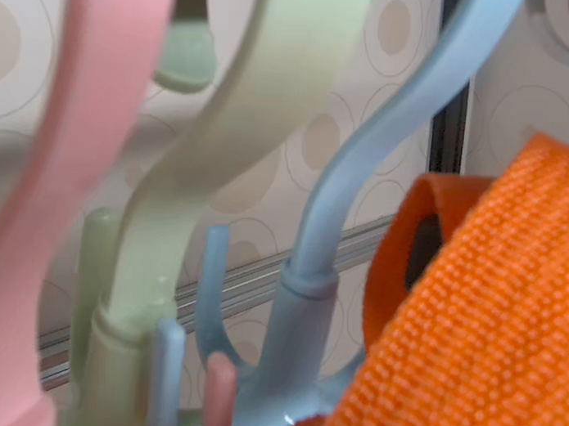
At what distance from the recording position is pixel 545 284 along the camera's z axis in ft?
0.238

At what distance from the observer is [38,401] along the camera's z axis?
0.242 ft

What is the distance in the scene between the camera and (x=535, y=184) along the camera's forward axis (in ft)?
0.268

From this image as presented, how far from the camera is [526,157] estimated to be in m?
0.085

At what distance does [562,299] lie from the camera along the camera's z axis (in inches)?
2.80

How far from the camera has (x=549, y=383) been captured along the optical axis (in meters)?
0.065

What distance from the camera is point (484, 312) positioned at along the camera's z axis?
7.1cm

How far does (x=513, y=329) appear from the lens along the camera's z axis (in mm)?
70
